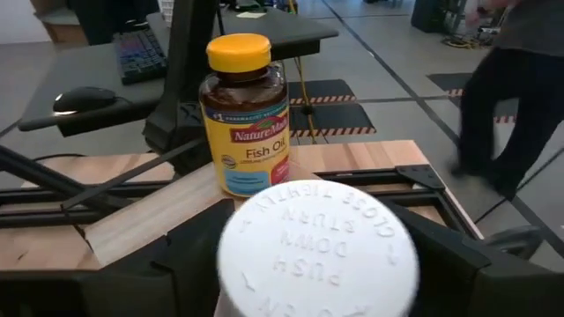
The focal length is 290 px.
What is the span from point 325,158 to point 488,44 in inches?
163.45

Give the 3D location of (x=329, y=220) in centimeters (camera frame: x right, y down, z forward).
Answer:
(1.3, 1.6, 7.6)

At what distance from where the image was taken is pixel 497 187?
156.4cm

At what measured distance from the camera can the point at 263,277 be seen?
6.6cm

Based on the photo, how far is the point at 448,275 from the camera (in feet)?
0.22

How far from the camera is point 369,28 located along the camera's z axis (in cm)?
432.5

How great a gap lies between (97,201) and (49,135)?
2.41 metres

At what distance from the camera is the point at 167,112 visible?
352 millimetres

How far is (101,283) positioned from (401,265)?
0.06 metres

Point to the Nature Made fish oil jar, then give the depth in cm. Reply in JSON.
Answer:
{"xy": [246, 114], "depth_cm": 21.1}

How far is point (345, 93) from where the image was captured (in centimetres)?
261.7

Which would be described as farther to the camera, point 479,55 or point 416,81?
point 479,55

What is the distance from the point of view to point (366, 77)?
2896 mm

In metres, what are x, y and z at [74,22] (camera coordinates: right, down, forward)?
(-3.182, -2.128, 4.412)

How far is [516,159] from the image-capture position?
4.574ft

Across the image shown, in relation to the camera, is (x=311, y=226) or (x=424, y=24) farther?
(x=424, y=24)

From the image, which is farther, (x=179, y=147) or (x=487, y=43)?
(x=487, y=43)

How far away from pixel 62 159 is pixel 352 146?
592 millimetres
